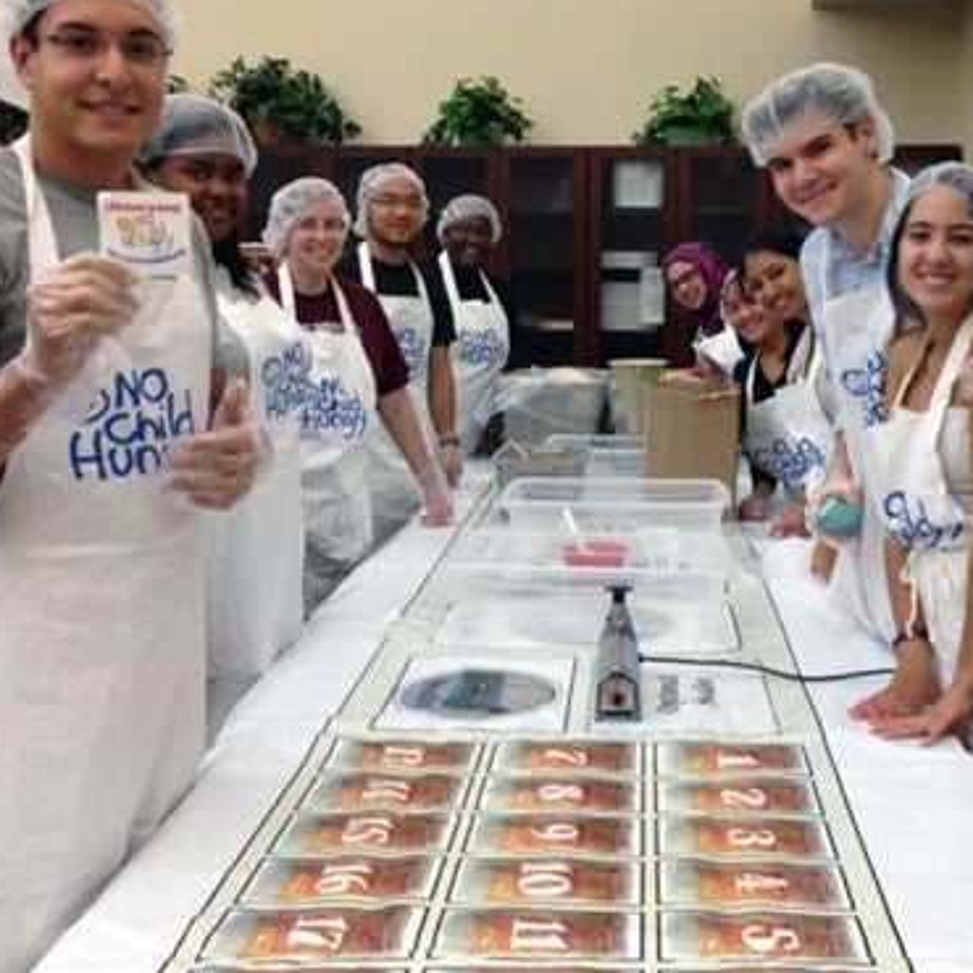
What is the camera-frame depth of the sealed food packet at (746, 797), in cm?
126.0
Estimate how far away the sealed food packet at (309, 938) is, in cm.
98.1
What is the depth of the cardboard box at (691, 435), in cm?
265.4
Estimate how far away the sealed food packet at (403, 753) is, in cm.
135.7
